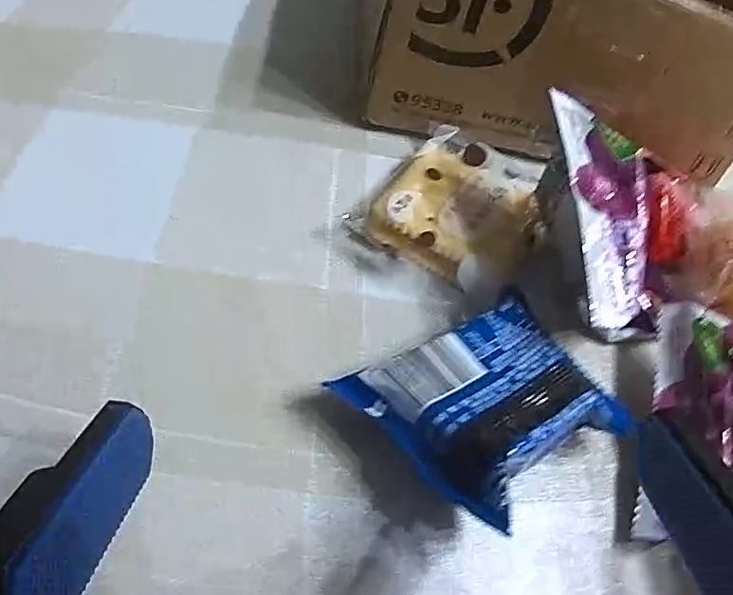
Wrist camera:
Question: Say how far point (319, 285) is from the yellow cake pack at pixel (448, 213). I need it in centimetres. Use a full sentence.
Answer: The yellow cake pack at pixel (448, 213) lies at a distance from point (319, 285) of about 6.0 centimetres.

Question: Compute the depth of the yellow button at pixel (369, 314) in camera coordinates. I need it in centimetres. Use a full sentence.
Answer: I don't see a yellow button.

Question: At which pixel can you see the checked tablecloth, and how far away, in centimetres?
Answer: (78, 137), 24.3 centimetres

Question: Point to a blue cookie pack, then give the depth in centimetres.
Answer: (485, 403), 17.0 centimetres

